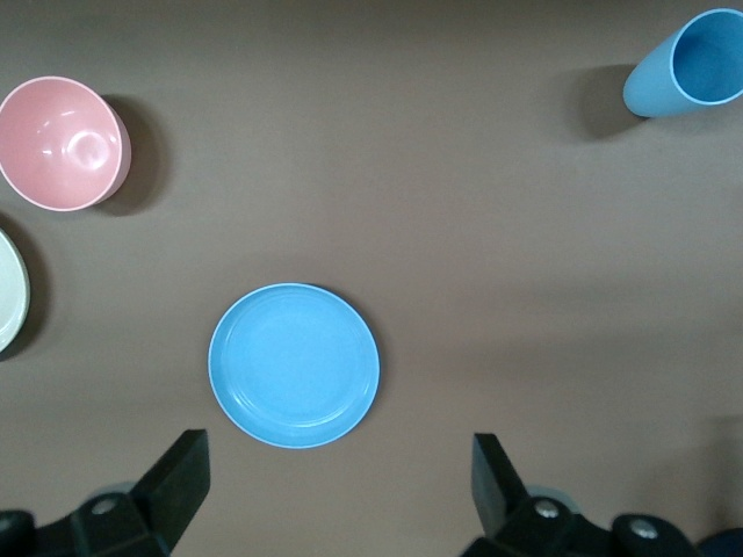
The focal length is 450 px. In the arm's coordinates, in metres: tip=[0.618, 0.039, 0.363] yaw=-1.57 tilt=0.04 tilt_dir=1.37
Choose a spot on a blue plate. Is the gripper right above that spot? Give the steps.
Blue plate: pixel (294, 364)
Where the gripper would land: (375, 297)
Error right in the image: about -0.098 m
Error up in the image: about -0.081 m
Image right, in the arm's axes = (cos(yaw), sin(yaw)) = (cos(-1.57), sin(-1.57)) = (0.001, -1.000)
Image up, in the arm's axes = (-sin(yaw), cos(yaw)) = (1.000, 0.001)
Move = error right * image right + error up * image up = -0.098 * (0.001, -1.000) + (-0.081) * (1.000, 0.001) = (-0.081, 0.098) m
Goal = tip + move = (0.618, 0.039) + (-0.081, 0.098) = (0.537, 0.137) m
Distance to move = sqrt((-0.081)^2 + 0.098^2) = 0.127 m
Lined up (within 0.02 m)? 0.127 >= 0.02, so no
